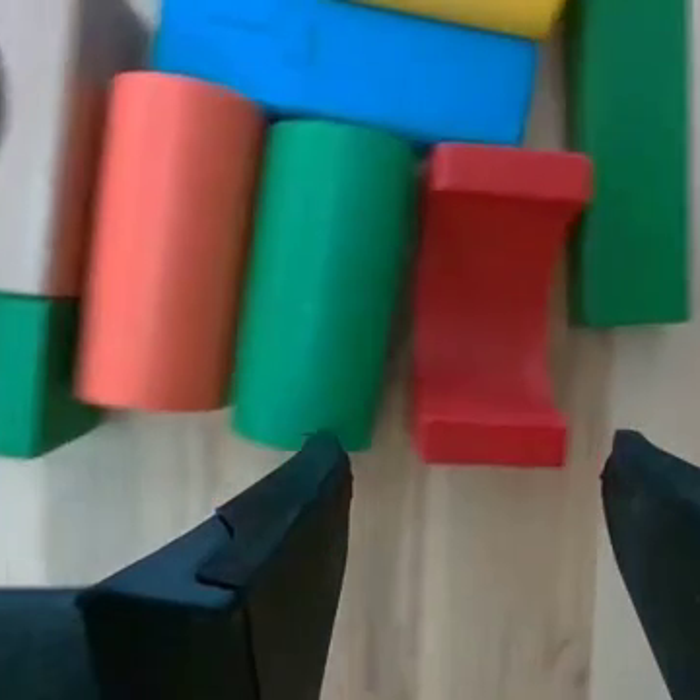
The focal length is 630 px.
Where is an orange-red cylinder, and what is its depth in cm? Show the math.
Pixel: (168, 232)
Endpoints: (146, 412), (193, 79)
Size in the image = √((193 - 146)² + (412 - 79)²) = 336 px
Physical size ≈ 6.0 cm
Distance from the camera = focal length · physical size / size in the image = 630 · 6.0 / 336 = 11.2 cm
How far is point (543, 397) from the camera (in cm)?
13.3
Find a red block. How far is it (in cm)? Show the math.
Pixel: (490, 302)
Endpoints: (481, 462), (511, 149)
Size in the image = √((511 - 481)² + (462 - 149)²) = 314 px
Physical size ≈ 6.0 cm
Distance from the camera = focal length · physical size / size in the image = 630 · 6.0 / 314 = 12.0 cm
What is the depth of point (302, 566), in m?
0.075
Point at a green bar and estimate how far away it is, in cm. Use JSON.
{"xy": [630, 166], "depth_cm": 13.4}
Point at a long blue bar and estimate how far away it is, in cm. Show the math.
Pixel: (352, 70)
Endpoints: (160, 29), (529, 98)
Size in the image = √((529 - 160)² + (98 - 29)²) = 375 px
Physical size ≈ 7.3 cm
Distance from the camera = focal length · physical size / size in the image = 630 · 7.3 / 375 = 12.3 cm
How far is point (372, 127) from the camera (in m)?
0.126
